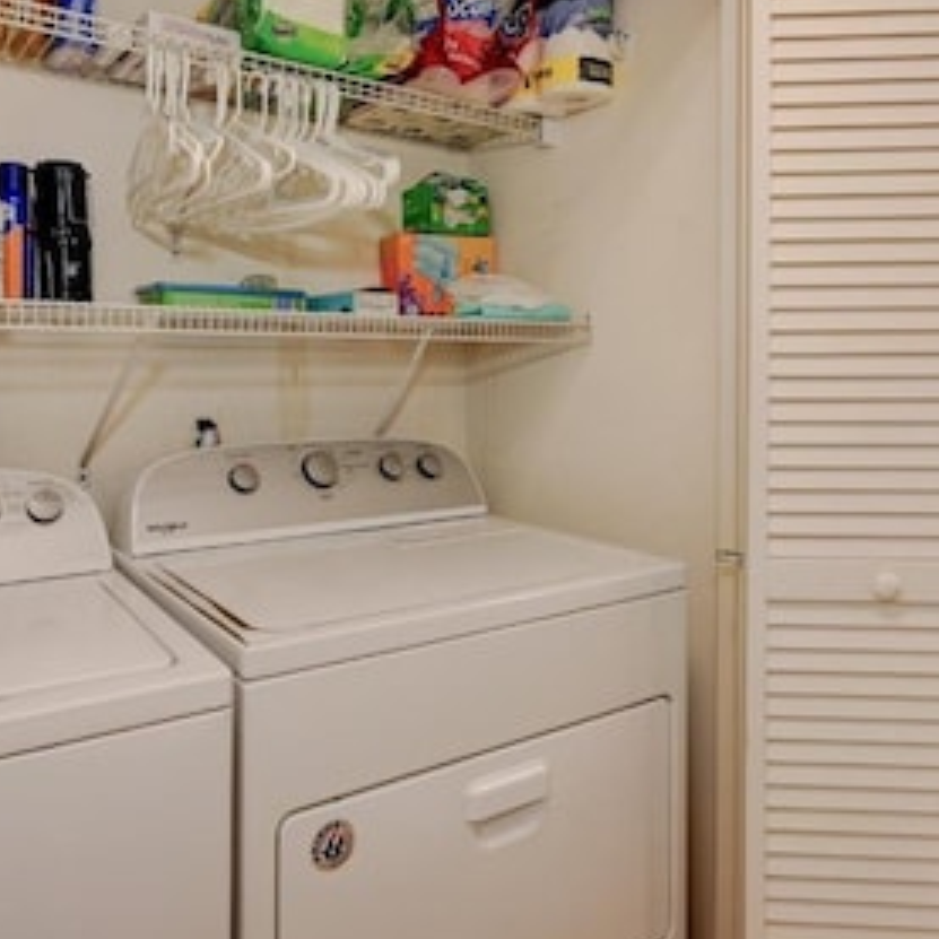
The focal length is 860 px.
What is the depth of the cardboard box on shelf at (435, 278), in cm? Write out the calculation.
Endpoints: (377, 270), (491, 270)
Physical span ≈ 24.8 cm
Apparent span = 491 - 377 = 114 px
Depth = focal length * physical span / apparent span = 860 * 24.8 / 114 = 187.1 cm
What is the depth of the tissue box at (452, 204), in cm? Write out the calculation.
Endpoints: (401, 204), (491, 204)
Physical span ≈ 21.1 cm
Apparent span = 491 - 401 = 90 px
Depth = focal length * physical span / apparent span = 860 * 21.1 / 90 = 201.6 cm
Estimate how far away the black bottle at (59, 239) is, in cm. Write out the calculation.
Endpoints: (62, 158), (64, 301)
Physical span ≈ 24.1 cm
Apparent span = sqrt((64 - 62)^2 + (301 - 158)^2) = 143 px
Depth = focal length * physical span / apparent span = 860 * 24.1 / 143 = 144.9 cm
